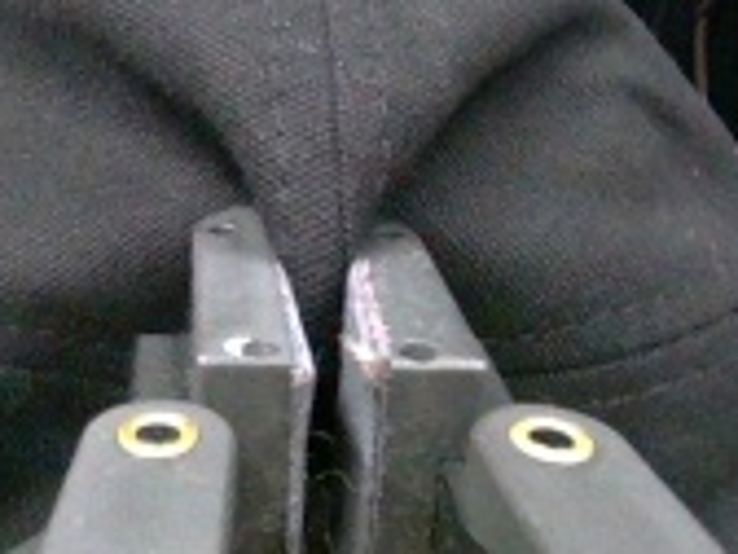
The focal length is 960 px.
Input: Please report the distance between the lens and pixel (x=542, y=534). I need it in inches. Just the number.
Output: 2.7
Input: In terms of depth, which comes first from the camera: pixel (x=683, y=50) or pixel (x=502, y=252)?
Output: pixel (x=502, y=252)
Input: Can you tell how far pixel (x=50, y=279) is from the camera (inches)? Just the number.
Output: 4.7
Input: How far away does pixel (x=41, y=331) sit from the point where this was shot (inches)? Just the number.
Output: 4.9
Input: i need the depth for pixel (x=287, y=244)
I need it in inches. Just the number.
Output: 4.1
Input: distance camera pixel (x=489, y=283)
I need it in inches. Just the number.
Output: 5.2
